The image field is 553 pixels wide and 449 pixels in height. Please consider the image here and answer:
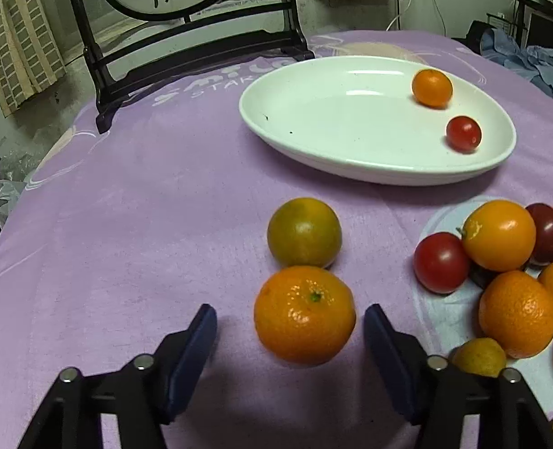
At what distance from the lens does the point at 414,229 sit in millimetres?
152

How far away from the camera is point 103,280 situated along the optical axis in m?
0.16

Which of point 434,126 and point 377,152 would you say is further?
point 434,126

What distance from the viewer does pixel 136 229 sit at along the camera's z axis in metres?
0.18

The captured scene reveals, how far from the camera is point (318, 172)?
0.645 ft

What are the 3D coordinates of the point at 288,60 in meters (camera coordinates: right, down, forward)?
(0.018, -0.277, 0.406)

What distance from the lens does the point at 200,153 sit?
23.8 cm

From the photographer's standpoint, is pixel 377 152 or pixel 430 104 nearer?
pixel 377 152

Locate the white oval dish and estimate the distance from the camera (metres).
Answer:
[326,131], 0.227 metres

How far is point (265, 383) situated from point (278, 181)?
0.438ft

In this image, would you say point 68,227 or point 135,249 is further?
point 68,227

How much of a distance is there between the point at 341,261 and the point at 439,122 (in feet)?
0.62

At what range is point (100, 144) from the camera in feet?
0.99

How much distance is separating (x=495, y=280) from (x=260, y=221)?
13.7 centimetres

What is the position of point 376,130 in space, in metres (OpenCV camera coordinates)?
(0.087, -0.084, 0.222)

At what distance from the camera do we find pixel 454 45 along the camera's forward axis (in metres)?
0.44

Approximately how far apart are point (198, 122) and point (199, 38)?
0.84 meters

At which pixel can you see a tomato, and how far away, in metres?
(464,132), 0.172 metres

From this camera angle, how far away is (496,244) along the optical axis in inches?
3.55

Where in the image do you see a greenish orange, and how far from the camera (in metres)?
(304,232), 0.125 metres

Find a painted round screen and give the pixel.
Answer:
(182, 19)
